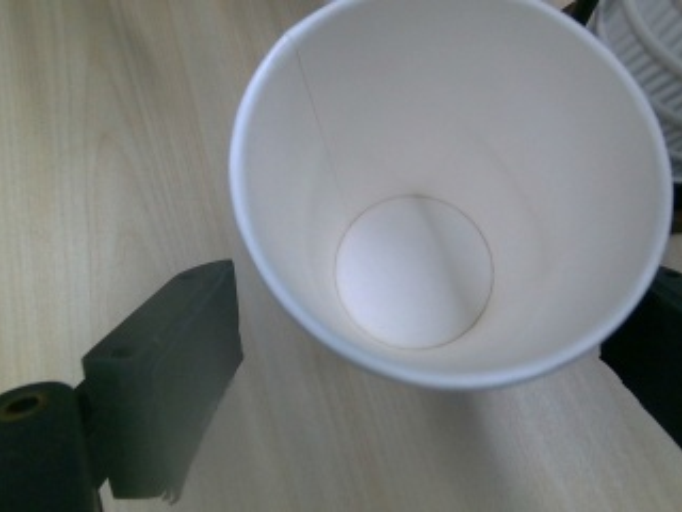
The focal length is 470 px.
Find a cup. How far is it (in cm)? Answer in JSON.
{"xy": [380, 184], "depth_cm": 15.8}
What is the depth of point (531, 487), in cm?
15.1
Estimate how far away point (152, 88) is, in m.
0.192
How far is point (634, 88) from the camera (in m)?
0.075
